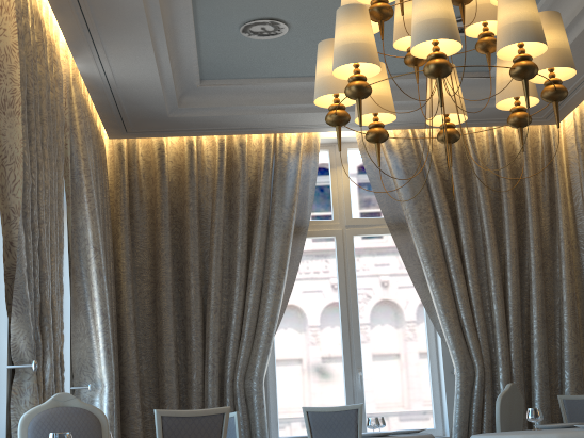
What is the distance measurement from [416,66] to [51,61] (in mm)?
3016

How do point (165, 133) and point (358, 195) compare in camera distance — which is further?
point (358, 195)

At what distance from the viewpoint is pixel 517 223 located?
10.4 metres

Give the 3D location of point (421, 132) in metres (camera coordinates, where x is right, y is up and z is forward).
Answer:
(1.43, 0.96, 10.42)

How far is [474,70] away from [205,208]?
3.20m

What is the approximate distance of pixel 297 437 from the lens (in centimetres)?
839

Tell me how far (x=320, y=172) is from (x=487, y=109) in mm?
7676

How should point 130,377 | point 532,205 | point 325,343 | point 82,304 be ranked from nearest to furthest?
point 82,304, point 130,377, point 532,205, point 325,343

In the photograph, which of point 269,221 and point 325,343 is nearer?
point 269,221

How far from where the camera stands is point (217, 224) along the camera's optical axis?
9977 mm

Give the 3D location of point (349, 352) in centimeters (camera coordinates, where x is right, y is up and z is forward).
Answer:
(62, -144, 1024)

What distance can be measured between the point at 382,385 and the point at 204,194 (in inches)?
295

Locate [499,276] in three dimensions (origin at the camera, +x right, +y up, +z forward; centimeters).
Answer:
(219, -61, 1000)

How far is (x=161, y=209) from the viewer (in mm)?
9991

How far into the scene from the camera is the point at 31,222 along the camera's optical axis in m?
6.27

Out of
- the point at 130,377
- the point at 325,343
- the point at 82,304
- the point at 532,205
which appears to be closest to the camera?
the point at 82,304

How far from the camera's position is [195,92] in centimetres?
942

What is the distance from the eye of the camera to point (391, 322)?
55.2ft

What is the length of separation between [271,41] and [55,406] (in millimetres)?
4195

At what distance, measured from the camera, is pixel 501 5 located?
4.82 m

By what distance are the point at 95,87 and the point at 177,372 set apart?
301 centimetres

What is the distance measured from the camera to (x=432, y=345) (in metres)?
10.3

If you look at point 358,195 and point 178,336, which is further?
point 358,195
